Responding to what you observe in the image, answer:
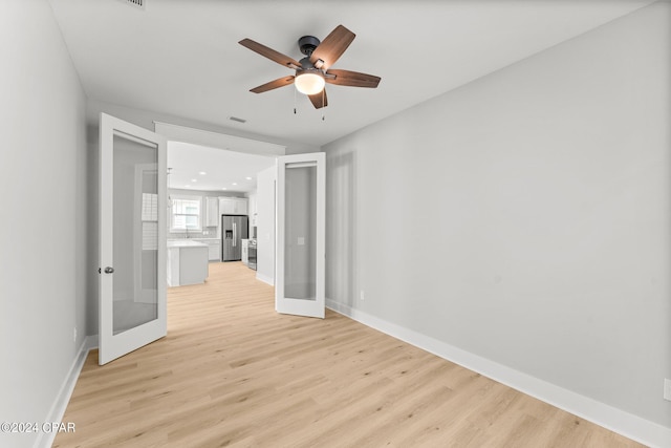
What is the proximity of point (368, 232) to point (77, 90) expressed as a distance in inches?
134

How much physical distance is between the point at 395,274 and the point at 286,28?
2738mm

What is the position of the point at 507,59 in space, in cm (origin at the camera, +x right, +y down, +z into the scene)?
(145, -139, 236)

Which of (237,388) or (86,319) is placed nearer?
(237,388)

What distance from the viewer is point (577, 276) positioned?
207cm

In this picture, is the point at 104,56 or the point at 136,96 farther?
the point at 136,96

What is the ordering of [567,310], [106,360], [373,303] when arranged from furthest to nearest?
[373,303] > [106,360] > [567,310]

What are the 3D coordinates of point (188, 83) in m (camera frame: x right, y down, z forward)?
(-1.45, -1.38, 2.76)

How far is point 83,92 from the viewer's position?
9.46 feet

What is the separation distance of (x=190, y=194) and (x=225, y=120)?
7.88 meters

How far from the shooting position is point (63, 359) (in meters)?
2.13

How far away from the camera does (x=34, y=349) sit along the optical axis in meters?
1.53

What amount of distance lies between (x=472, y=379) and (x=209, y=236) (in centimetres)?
1032

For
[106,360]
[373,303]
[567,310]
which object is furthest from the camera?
[373,303]

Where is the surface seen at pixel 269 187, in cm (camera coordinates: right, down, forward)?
(-156, -87, 668)

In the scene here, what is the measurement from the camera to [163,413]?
6.52 ft

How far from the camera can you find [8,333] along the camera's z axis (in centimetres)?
124

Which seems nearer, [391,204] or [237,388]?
[237,388]

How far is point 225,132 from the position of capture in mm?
3984

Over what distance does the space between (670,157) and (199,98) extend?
3.91 meters

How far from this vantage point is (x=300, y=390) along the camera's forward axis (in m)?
2.29

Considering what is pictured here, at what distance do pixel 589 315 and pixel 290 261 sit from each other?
3.43 m

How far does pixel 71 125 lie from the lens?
242 cm
